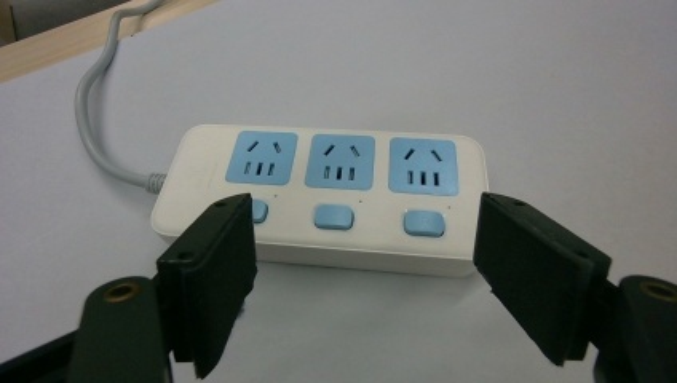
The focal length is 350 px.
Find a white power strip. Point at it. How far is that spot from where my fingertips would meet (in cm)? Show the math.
Where the fingertips would meet: at (368, 214), depth: about 11.4 cm
White power strip: at (364, 195), depth: about 17.1 cm
Forward = object depth - fingertip depth = 17.1 - 11.4 = 5.7 cm
Right of the fingertips: about 0.3 cm
Down from the fingertips: about -0.6 cm
Total distance = sqrt(forward^2 + right^2 + down^2) = sqrt(5.7^2 + 0.3^2 + (-0.6)^2) = 5.7 cm
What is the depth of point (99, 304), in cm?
6.2
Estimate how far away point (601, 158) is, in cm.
21.3
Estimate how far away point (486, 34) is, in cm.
27.7
